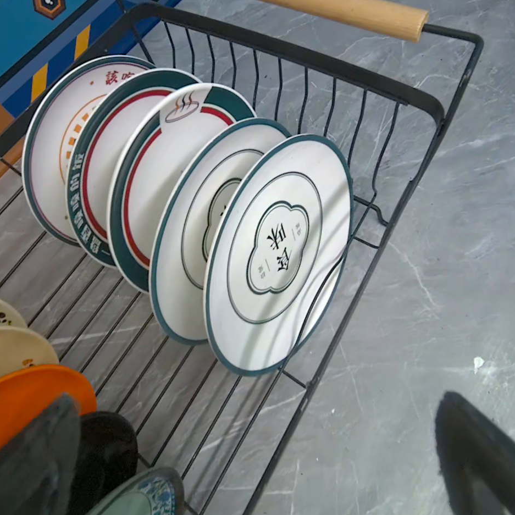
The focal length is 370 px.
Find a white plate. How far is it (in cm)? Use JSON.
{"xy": [196, 207], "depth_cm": 27.4}
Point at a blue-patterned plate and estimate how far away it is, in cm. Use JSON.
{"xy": [137, 514], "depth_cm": 24.4}
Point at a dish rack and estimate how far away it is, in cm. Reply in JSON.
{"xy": [214, 422], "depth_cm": 32.4}
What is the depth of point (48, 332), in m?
0.393
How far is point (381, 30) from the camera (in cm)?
24.3
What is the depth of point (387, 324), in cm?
33.9
